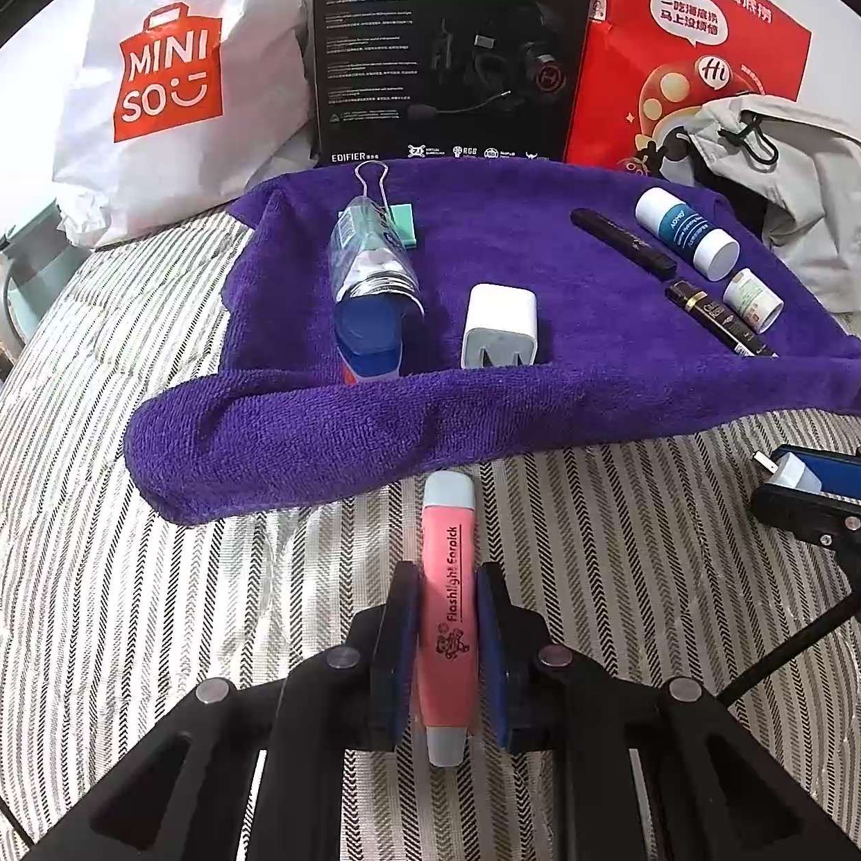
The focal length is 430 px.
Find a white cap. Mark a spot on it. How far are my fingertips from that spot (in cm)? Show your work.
Where the fingertips would meet: at (445, 577), depth ≈ 13.1 cm
White cap: at (446, 487), depth ≈ 13.2 cm
Ahead = object depth − fingertip depth = 13.2 − 13.1 = 0.1 cm
Right of the fingertips ≈ 0.0 cm
Down from the fingertips ≈ -2.8 cm
Straight-line distance = √(ahead² + right² + down²) = √(0.1² + 0.0² + (-2.8)²) = 2.8 cm
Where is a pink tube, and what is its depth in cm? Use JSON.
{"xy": [446, 669], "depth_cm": 10.6}
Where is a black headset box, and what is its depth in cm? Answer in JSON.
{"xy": [435, 102], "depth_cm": 24.8}
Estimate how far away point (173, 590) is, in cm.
12.1
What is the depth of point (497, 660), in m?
0.081
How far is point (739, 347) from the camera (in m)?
0.184
